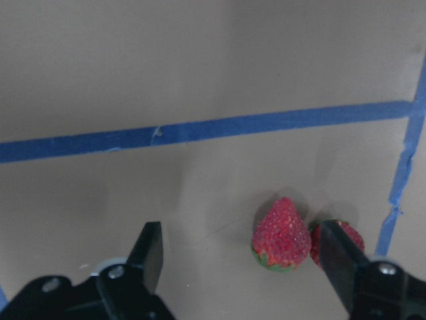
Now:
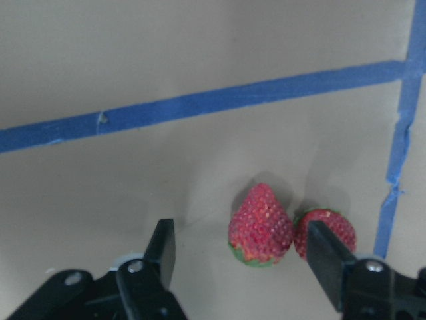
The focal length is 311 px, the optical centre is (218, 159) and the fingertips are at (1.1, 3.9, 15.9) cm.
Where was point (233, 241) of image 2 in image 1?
[258, 247]
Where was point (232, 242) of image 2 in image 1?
[256, 248]
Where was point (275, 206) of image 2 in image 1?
[296, 218]
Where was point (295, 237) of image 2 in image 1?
[313, 246]
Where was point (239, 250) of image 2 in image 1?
[264, 255]
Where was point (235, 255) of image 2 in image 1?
[258, 260]
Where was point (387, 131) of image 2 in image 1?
[393, 159]
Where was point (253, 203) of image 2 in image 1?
[277, 214]
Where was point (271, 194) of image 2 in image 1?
[294, 207]
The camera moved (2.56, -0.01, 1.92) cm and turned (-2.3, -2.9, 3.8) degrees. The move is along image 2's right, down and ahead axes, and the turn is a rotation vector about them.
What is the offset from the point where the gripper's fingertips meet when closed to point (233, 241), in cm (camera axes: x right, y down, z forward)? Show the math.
In image 1: (258, 247)
Lens distortion: small
With the camera's turn undone = (258, 247) rotated by (2.3, 2.9, -3.8) degrees = (279, 231)
Disparity in x = 279 - 233 = 46 px
Pixels from centre = 279 - 218 = 61 px
Depth = (focal length × move right - pixels from centre × move ahead) / disparity = (311 × 2.56 - 61 × 1.92) / 46 = (796.16 - 117.12) / 46 = 679.04 / 46 = 14.8 cm
Right of the camera = (x - centre x) × depth / focal length = (233 - 218) × 14.8 / 311 = 0.7 cm
Down from the camera = (y - centre y) × depth / focal length = (241 - 159) × 14.8 / 311 = 3.9 cm
From the fingertips = (right, down, depth) - fingertips = (0.7, 3.9, 14.8) - (1.1, 3.9, 15.9) = (-0.4, 0.0, -1.1) cm
Between the fingers? yes
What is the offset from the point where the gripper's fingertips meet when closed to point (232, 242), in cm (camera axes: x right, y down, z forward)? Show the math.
In image 1: (256, 248)
Lens distortion: small
With the camera's turn undone = (256, 248) rotated by (2.3, 2.9, -3.8) degrees = (277, 232)
Disparity in x = 277 - 232 = 45 px
Pixels from centre = 277 - 218 = 59 px
Depth = (focal length × move right - pixels from centre × move ahead) / disparity = (311 × 2.56 - 59 × 1.92) / 45 = (796.16 - 113.28) / 45 = 682.88 / 45 = 15.2 cm
Right of the camera = (x - centre x) × depth / focal length = (232 - 218) × 15.2 / 311 = 0.7 cm
Down from the camera = (y - centre y) × depth / focal length = (242 - 159) × 15.2 / 311 = 4.1 cm
From the fingertips = (right, down, depth) - fingertips = (0.7, 4.1, 15.2) - (1.1, 3.9, 15.9) = (-0.4, 0.2, -0.7) cm
Between the fingers? yes
